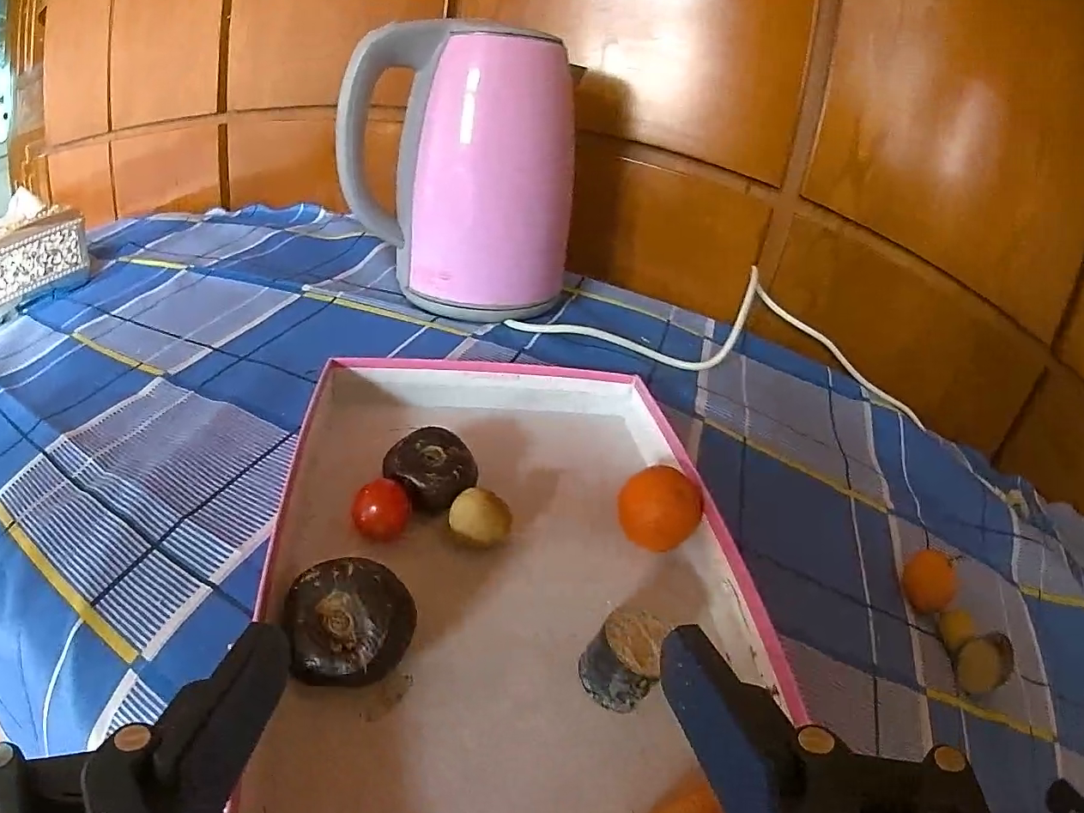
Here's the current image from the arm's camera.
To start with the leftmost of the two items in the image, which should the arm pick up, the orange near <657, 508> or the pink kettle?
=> the pink kettle
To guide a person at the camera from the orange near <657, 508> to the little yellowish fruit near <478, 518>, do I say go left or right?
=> left
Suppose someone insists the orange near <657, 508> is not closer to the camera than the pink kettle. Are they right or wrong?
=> wrong
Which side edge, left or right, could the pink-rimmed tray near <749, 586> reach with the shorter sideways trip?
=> right
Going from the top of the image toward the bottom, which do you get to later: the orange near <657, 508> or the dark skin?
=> the dark skin
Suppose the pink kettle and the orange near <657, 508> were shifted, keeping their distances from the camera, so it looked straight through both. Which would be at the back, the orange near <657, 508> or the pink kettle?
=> the pink kettle
